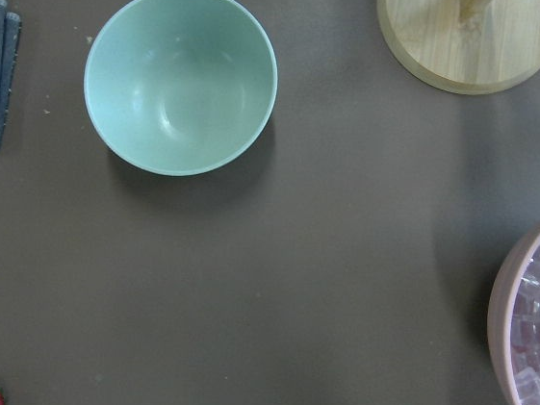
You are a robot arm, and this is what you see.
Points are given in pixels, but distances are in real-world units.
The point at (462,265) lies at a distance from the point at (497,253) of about 0.028 m.
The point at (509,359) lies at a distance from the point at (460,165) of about 0.159 m.
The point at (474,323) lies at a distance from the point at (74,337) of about 0.310 m.
